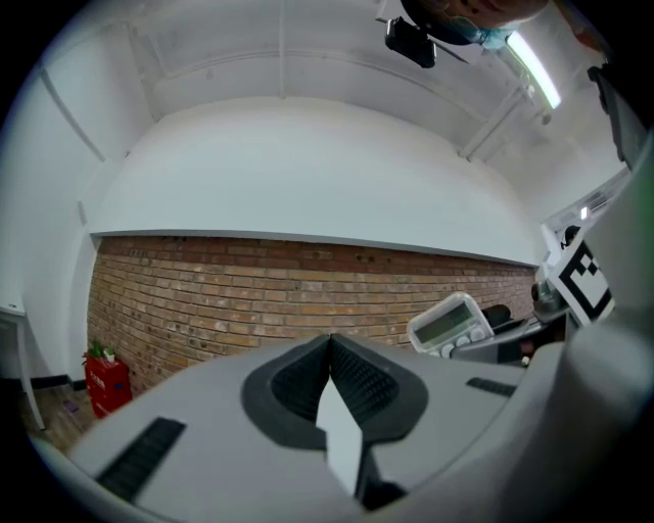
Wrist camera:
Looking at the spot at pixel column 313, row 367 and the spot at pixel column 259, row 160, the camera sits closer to the spot at pixel column 313, row 367.
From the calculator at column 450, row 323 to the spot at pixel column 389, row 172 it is 107 centimetres.
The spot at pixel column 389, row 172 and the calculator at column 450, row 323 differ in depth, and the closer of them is the calculator at column 450, row 323.
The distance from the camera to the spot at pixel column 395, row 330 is 77 centimetres.
